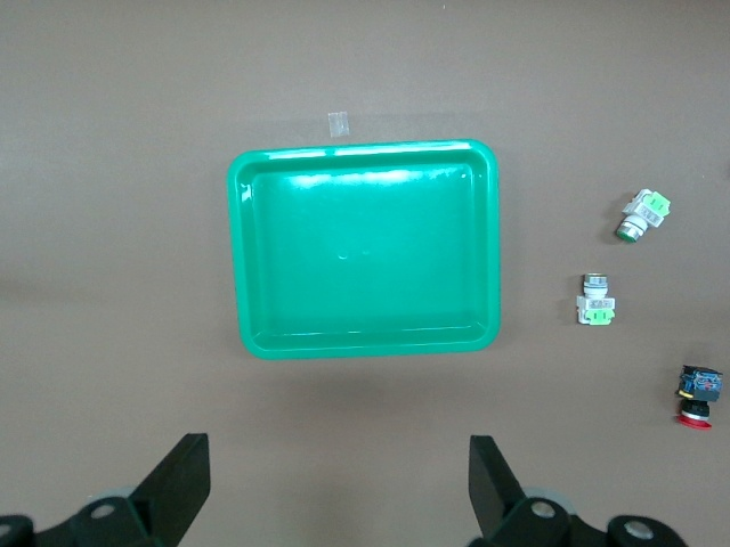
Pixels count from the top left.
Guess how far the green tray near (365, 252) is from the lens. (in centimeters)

57.6 centimeters

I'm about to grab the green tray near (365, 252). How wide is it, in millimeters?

330 millimeters

